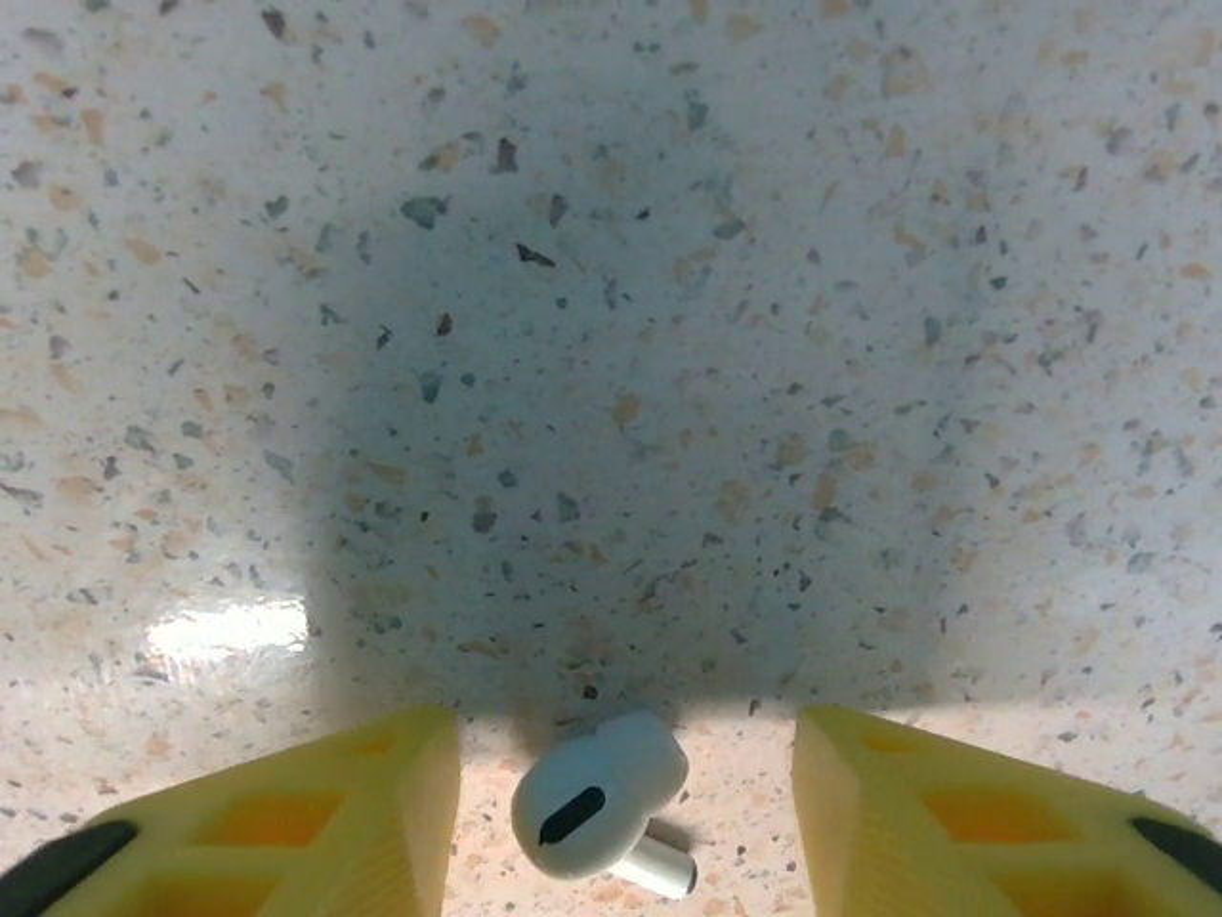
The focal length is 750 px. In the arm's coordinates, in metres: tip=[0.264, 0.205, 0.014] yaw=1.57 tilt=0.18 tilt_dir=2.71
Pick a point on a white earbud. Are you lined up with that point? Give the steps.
White earbud: pixel (587, 801)
Where the gripper would land: (624, 741)
Error right in the picture ~ -0.005 m
Error up in the picture ~ -0.005 m
Picture right, in the arm's axes = (cos(yaw), sin(yaw)) = (cos(1.57), sin(1.57)) = (0.001, 1.000)
Picture up, in the arm's axes = (-sin(yaw), cos(yaw)) = (-1.000, 0.001)
Move = error right * picture right + error up * picture up = -0.005 * (0.001, 1.000) + (-0.005) * (-1.000, 0.001) = (0.005, -0.005) m
Goal = tip + move = (0.264, 0.205) + (0.005, -0.005) = (0.269, 0.200) m
Length of the move = sqrt(0.005**2 + (-0.005)**2) = 0.007 m
Lined up (within 0.02 m)? 0.007 < 0.02, so yes
